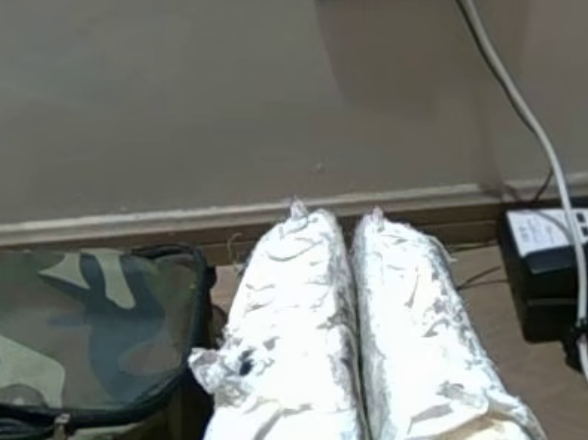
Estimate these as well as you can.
[INFO] distance from camera to the spot at pixel x=561, y=82 (millimeters): 993
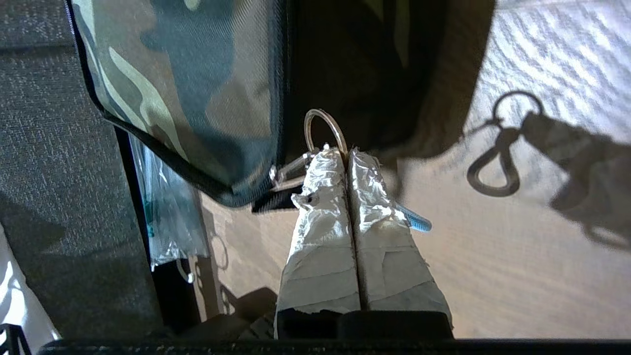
[INFO] distance from camera to the spot at pixel x=321, y=80 (millimeters): 169
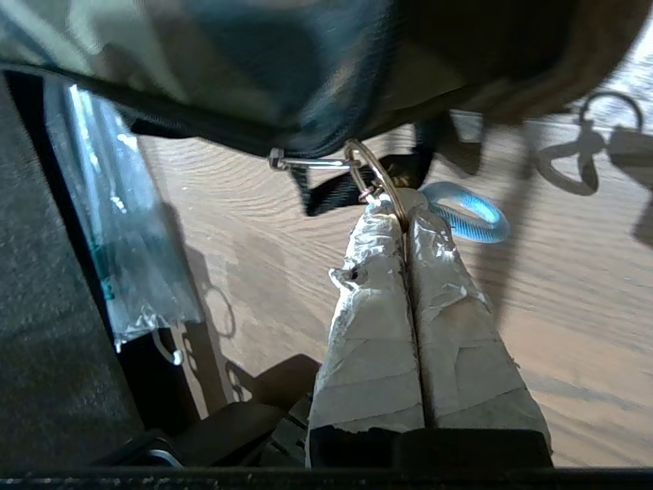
[INFO] distance from camera to the spot at pixel x=101, y=305 (millimeters): 726
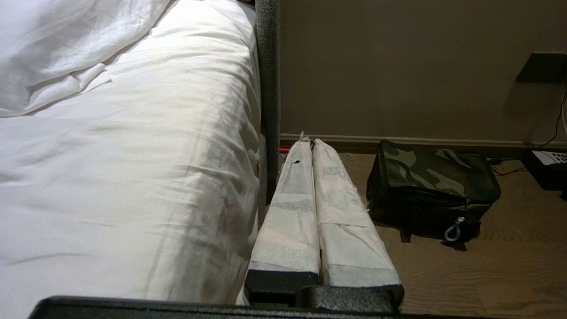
[INFO] distance from camera to the bed at x=132, y=155 (millimeters): 257
